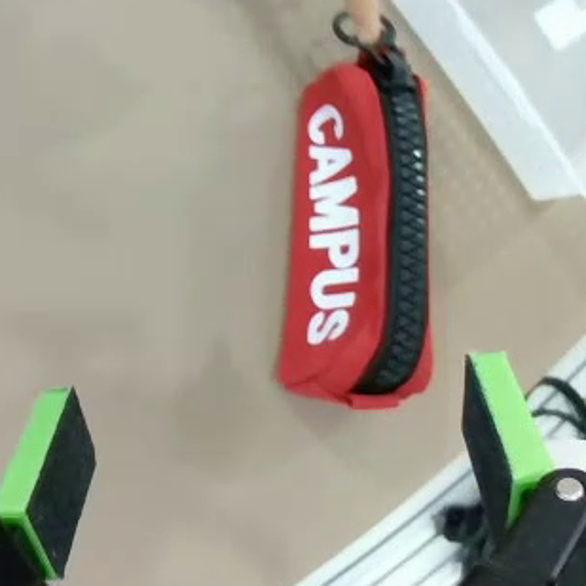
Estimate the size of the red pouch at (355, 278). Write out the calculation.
Actual size ~ 19.8 cm
Endpoints: (355, 63), (355, 406)
Size in pixels = 406 - 63 = 343 px
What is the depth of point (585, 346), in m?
0.598
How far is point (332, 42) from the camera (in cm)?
48.2
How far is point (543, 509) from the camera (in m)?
0.083
